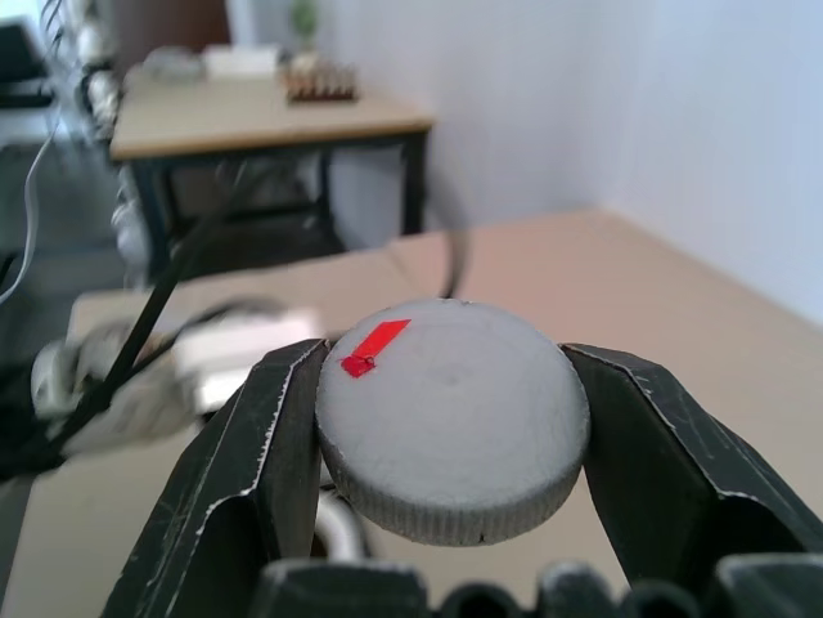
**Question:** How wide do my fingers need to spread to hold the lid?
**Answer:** I'd put it at 0.045 m.

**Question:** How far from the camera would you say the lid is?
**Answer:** Approximately 0.084 m.

